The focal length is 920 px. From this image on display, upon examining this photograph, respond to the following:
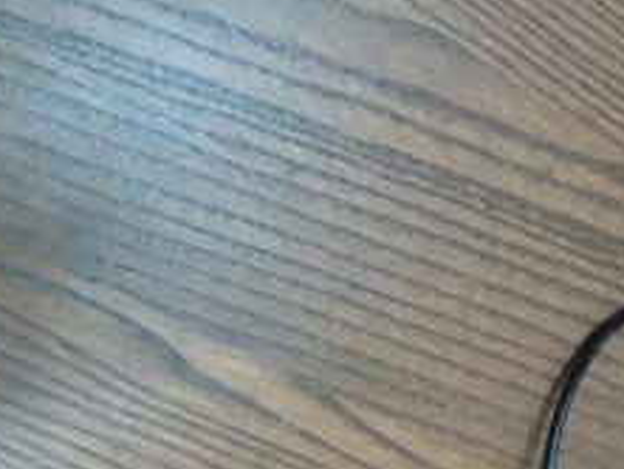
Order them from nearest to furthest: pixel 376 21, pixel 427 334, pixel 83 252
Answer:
pixel 83 252 → pixel 376 21 → pixel 427 334

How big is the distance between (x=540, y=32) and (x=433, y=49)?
41mm

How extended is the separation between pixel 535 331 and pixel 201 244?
0.423ft

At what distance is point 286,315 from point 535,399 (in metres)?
0.105

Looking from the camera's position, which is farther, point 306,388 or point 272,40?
point 306,388

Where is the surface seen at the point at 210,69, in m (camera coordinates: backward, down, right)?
(-0.272, -0.049, -0.031)

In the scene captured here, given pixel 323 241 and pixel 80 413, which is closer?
pixel 80 413

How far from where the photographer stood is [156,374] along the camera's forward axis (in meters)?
0.279

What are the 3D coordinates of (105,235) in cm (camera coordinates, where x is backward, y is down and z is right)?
(-26.7, 0.0, -6.1)

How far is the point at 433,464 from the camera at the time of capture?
324 mm

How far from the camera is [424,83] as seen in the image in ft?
0.989

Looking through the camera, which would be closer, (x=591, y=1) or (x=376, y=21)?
(x=376, y=21)

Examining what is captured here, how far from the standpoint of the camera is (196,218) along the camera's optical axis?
0.277 metres

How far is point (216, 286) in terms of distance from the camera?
283 millimetres

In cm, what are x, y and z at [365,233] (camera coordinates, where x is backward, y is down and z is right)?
(-30.1, 0.0, 1.7)

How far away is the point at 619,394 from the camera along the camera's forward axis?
353 mm

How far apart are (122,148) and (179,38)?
3.6 cm

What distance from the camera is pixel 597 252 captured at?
0.339 metres

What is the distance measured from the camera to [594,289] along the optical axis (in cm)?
34.1

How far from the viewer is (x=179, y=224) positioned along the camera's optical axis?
10.84 inches

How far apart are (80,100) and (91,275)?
0.167 ft

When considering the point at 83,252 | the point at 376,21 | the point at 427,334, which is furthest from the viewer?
the point at 427,334

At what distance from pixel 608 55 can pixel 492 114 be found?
0.050 m
